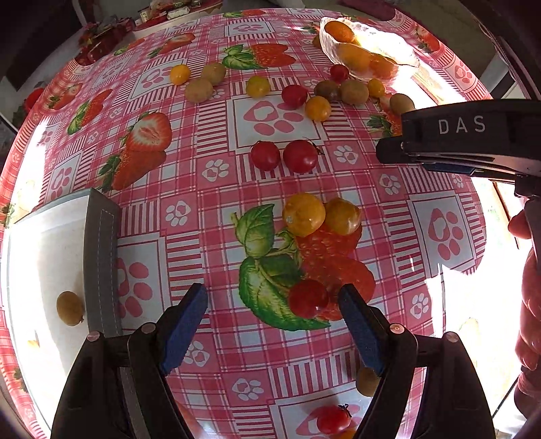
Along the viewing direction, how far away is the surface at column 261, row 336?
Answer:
11 cm
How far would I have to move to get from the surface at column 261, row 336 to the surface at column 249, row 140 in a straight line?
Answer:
14 cm
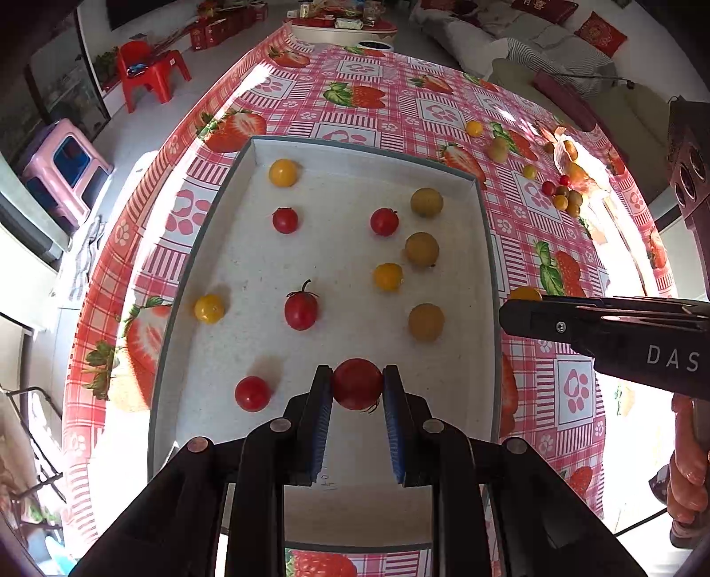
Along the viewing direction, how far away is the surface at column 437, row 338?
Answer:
19 cm
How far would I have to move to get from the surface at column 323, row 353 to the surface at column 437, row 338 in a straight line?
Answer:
8 cm
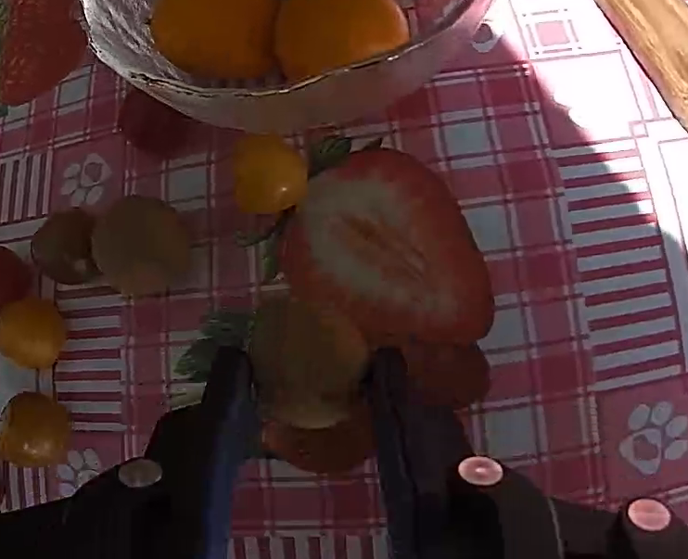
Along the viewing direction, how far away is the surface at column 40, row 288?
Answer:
16 cm
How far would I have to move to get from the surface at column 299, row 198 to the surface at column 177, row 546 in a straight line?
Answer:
10 cm
